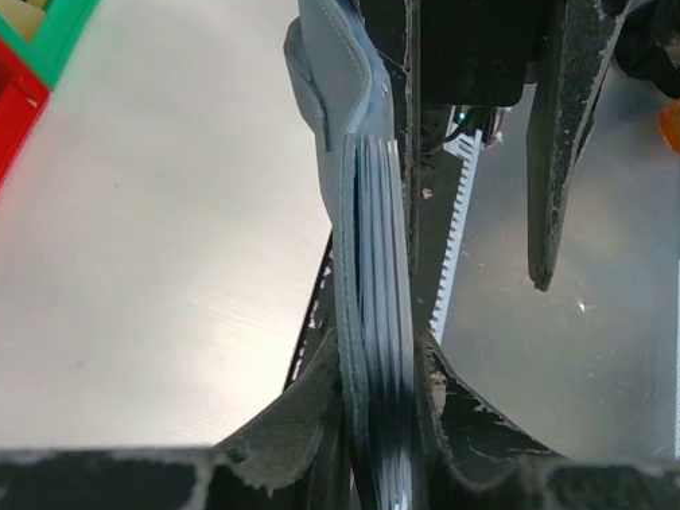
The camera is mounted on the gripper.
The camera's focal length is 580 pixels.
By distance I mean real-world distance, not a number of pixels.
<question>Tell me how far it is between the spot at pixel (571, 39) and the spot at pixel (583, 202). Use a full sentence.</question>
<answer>The spot at pixel (583, 202) lies at a distance from the spot at pixel (571, 39) of about 57.9 centimeters.</answer>
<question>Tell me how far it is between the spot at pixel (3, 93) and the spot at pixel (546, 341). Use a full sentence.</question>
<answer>The spot at pixel (546, 341) lies at a distance from the spot at pixel (3, 93) of about 51.2 centimeters.</answer>
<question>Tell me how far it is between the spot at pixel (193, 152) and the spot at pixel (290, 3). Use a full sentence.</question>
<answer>The spot at pixel (290, 3) lies at a distance from the spot at pixel (193, 152) of about 19.7 centimeters.</answer>
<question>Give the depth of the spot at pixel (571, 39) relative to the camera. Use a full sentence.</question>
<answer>The spot at pixel (571, 39) has a depth from the camera of 15.0 centimeters.</answer>
